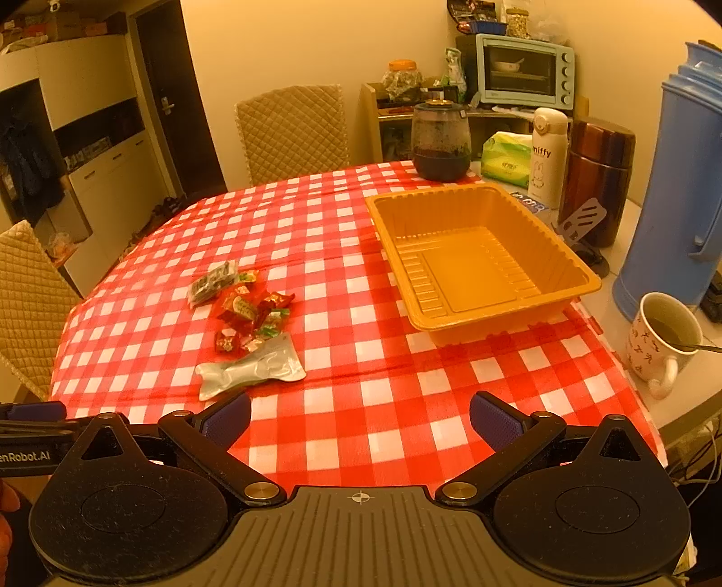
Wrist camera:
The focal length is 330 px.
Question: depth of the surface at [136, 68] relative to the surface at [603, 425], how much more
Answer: 187.3 centimetres

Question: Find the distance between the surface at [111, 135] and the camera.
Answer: 201.9 centimetres

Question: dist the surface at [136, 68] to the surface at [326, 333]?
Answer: 338.2 centimetres

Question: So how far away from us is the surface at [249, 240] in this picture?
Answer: 56.5 centimetres

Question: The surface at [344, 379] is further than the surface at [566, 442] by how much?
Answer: 25.2 centimetres

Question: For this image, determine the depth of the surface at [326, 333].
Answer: 37.7 centimetres

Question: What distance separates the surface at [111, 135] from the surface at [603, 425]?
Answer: 332.7 centimetres

